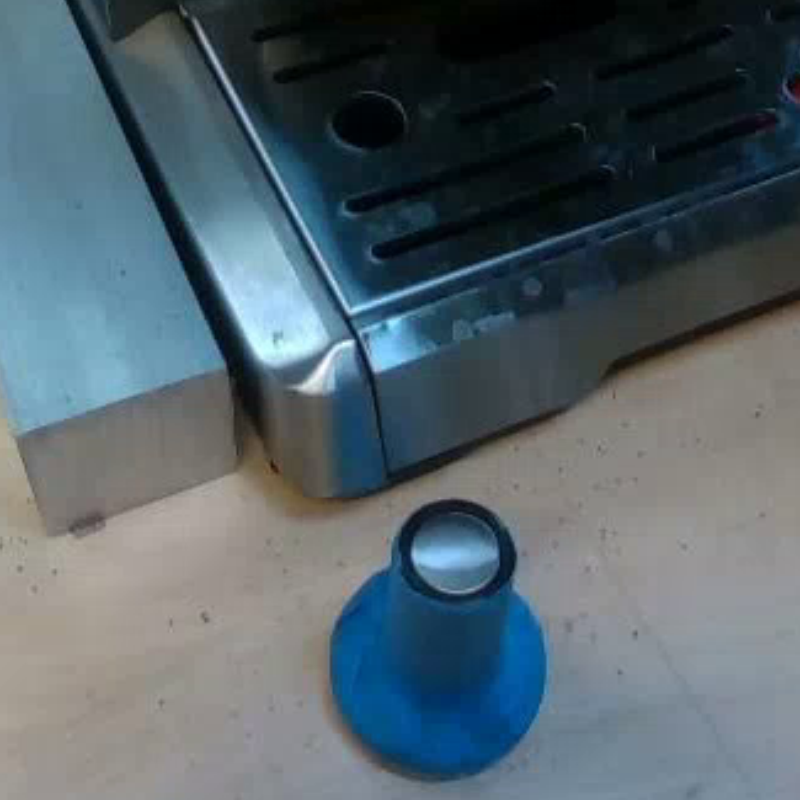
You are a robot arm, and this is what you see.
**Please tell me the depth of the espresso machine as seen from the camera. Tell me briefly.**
Approximately 0.344m.

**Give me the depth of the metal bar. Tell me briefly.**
That's 0.375m.

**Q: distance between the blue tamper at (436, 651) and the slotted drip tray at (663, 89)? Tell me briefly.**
Close to 0.164m.

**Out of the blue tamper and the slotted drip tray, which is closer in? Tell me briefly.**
It's the blue tamper.

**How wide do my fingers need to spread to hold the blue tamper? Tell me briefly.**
0.049m or so.

